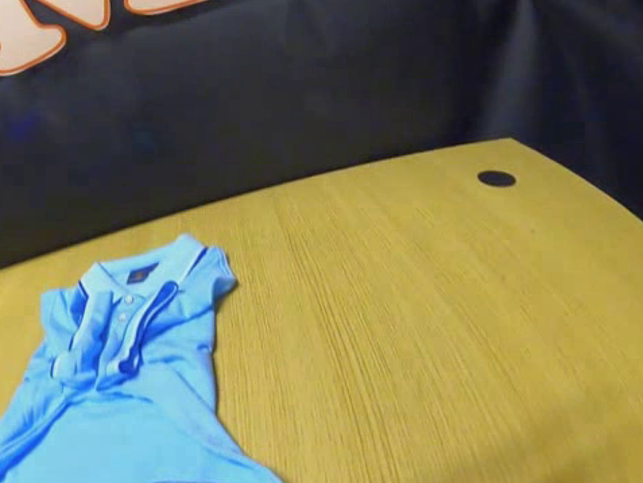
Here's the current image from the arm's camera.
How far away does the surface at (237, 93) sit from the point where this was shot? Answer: About 563 millimeters.
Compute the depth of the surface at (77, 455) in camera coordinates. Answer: Depth: 253 millimeters.
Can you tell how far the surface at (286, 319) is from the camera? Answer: 390 millimeters or so.
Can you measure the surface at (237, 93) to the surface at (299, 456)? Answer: ~503 millimeters
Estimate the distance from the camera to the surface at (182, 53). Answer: The camera is 509 millimeters from the surface at (182, 53).
